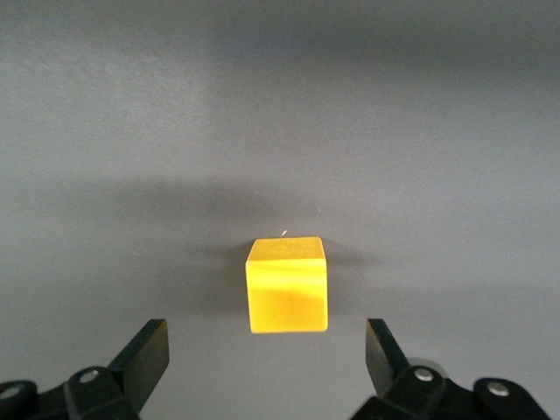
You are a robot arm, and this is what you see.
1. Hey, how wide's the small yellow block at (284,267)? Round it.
5 cm
